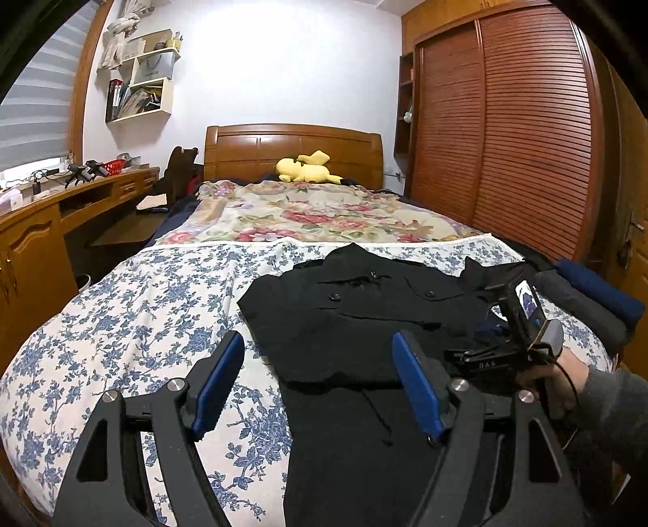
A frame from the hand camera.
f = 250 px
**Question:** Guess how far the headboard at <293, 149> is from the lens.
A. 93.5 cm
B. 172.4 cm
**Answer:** B

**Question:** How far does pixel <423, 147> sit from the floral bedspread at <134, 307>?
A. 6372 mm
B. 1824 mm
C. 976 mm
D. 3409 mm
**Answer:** B

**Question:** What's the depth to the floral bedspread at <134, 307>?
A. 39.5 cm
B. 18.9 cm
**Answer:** A

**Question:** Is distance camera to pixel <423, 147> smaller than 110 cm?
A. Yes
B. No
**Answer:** B

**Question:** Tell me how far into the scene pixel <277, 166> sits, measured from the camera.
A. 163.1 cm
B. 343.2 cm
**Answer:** A

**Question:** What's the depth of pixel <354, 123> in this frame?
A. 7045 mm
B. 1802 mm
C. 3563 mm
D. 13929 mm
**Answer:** B

